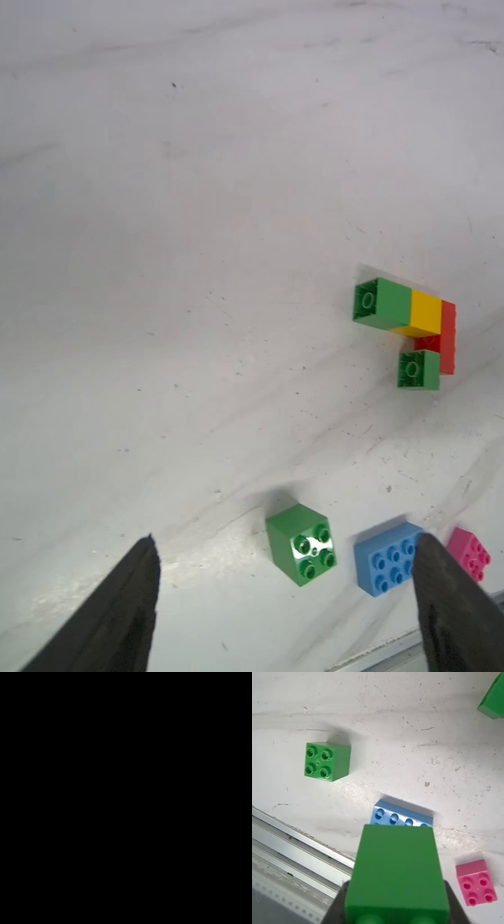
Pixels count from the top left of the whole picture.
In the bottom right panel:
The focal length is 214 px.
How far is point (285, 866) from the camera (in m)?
0.285
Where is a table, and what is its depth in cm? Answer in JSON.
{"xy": [429, 678], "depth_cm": 21.5}
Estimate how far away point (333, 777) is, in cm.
20.9
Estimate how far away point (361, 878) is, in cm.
7.3
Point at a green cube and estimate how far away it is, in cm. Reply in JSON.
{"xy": [397, 860], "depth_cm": 8.0}
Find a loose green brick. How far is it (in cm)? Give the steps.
Pixel: (326, 761)
Edge pixels: (305, 759), (349, 763)
Apparent span = sqrt((349 - 305)^2 + (763 - 759)^2) = 44 px
Physical span: about 4.5 cm
Depth = focal length * physical span / apparent span = 214 * 4.5 / 44 = 21.9 cm
